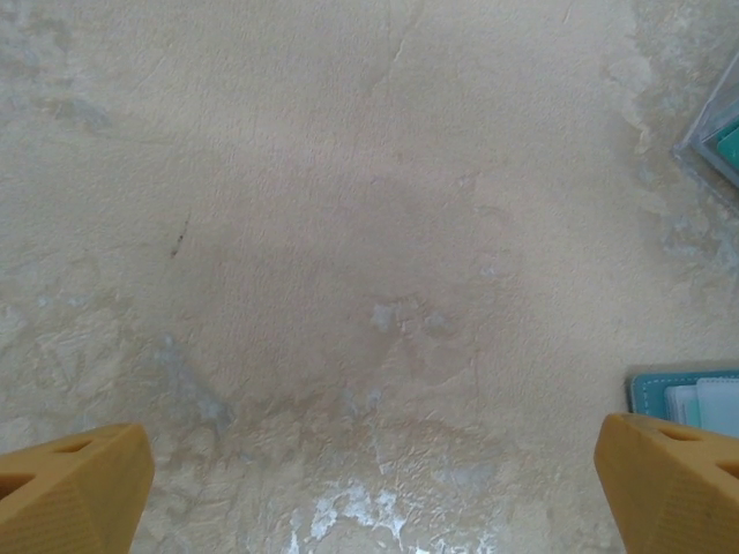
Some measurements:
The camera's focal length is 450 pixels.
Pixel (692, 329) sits 18 centimeters from the camera.
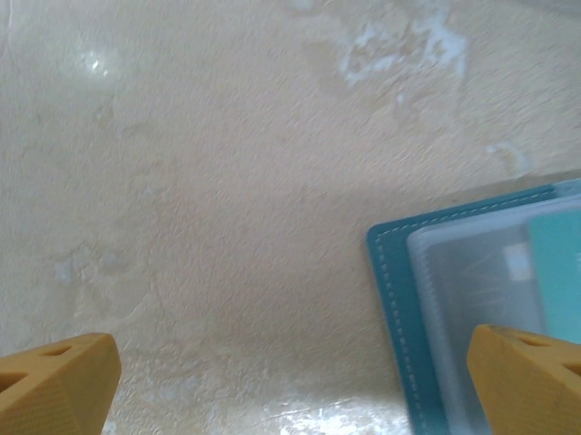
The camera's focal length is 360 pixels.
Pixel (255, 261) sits 12 centimeters from the camera.
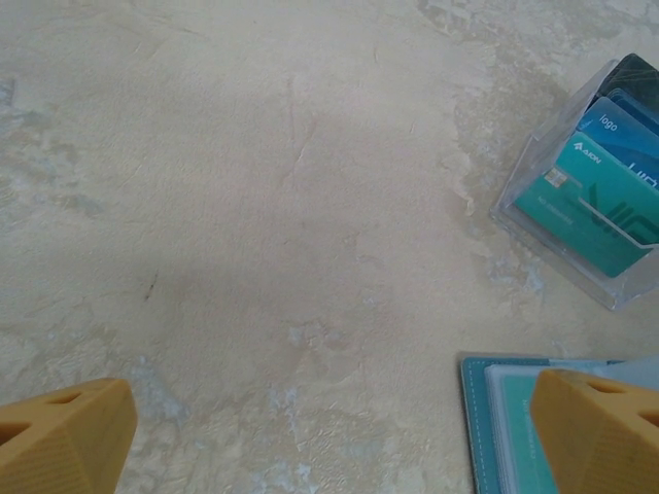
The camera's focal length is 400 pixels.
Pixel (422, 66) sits 30 centimeters from the camera.
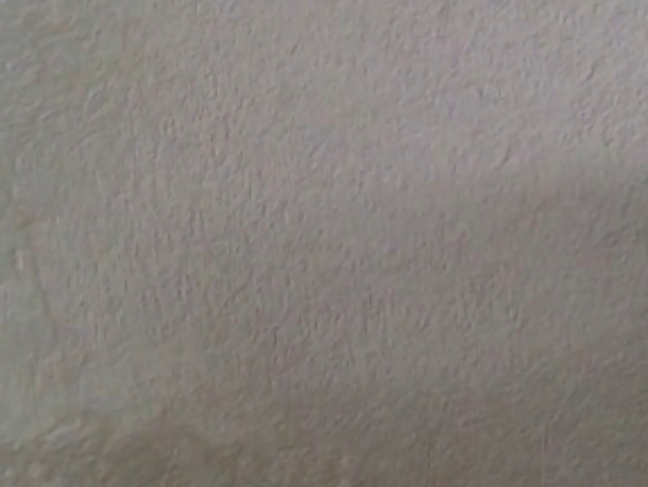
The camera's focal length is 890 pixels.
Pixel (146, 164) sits 12 centimeters from the camera.
